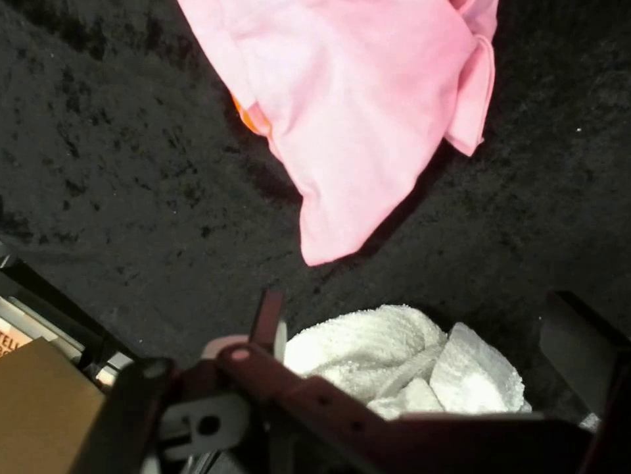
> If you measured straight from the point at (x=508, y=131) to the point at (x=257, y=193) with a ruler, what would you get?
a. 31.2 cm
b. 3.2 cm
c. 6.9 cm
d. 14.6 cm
d
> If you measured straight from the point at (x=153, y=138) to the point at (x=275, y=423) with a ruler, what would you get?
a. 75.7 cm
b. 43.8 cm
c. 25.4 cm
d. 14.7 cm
c
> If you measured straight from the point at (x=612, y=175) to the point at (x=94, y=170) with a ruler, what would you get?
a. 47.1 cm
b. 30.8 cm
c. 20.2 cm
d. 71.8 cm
b
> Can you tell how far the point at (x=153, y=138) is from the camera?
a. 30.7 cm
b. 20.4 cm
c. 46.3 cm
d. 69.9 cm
a
